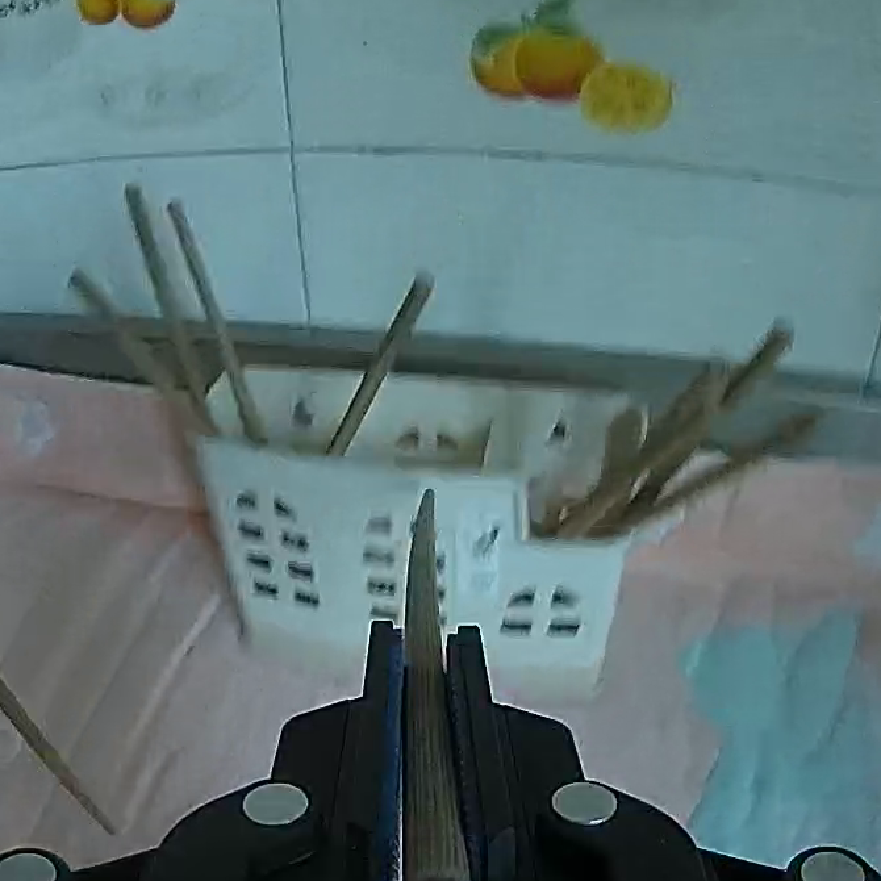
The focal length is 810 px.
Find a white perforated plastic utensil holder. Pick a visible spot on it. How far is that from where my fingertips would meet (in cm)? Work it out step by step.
Where the fingertips would meet: pixel (419, 668), depth ≈ 12.9 cm
White perforated plastic utensil holder: pixel (309, 527), depth ≈ 35.3 cm
Forward = object depth − fingertip depth = 35.3 − 12.9 = 22.4 cm
Right of the fingertips ≈ -4.7 cm
Down from the fingertips ≈ 0.0 cm
Total distance = √(forward² + right² + down²) = √(22.4² + (-4.7)² + 0.0²) = 22.9 cm
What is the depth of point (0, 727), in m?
0.376
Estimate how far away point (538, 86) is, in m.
0.369
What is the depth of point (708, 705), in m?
0.380
